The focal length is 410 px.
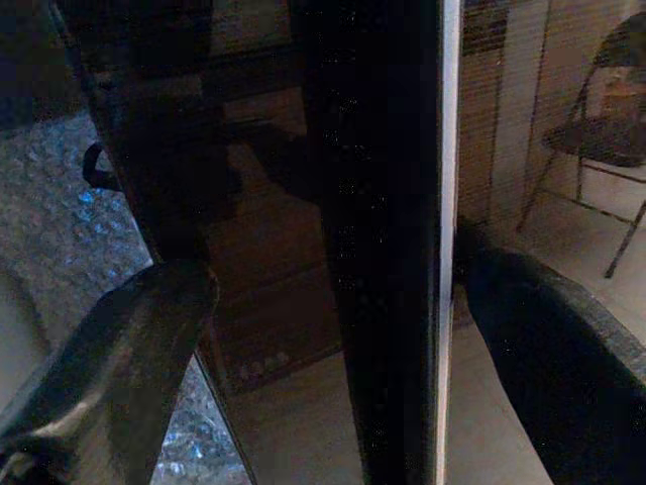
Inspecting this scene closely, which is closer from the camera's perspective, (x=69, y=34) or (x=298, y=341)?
(x=69, y=34)

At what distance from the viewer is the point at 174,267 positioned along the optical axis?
8.4 cm

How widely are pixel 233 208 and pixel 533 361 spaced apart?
72 mm

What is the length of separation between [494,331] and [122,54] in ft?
0.301

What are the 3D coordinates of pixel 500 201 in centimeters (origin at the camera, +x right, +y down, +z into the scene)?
(4.3, -0.9, 9.9)

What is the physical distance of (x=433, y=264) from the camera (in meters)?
0.092

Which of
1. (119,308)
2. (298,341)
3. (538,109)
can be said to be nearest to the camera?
(119,308)

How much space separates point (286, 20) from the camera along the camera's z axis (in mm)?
80

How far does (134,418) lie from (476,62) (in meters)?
0.090

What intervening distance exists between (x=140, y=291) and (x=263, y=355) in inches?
2.51

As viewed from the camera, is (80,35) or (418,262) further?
(418,262)

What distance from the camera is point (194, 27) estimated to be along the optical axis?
3.09 inches

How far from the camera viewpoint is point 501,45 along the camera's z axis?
8.2cm

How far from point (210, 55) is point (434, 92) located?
45mm

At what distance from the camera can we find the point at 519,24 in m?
0.081

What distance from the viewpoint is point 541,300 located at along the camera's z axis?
0.071 meters

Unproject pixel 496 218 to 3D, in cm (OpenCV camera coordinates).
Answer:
(4.2, -0.5, 10.0)

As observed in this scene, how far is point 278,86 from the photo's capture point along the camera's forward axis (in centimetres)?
8.6

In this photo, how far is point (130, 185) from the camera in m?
0.091

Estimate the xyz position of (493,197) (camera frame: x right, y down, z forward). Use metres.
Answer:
(0.041, -0.010, 0.098)

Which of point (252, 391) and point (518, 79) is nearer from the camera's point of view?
point (518, 79)

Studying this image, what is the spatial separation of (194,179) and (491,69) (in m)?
0.069

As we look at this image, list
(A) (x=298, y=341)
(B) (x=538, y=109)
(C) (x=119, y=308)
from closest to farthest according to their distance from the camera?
(C) (x=119, y=308)
(B) (x=538, y=109)
(A) (x=298, y=341)
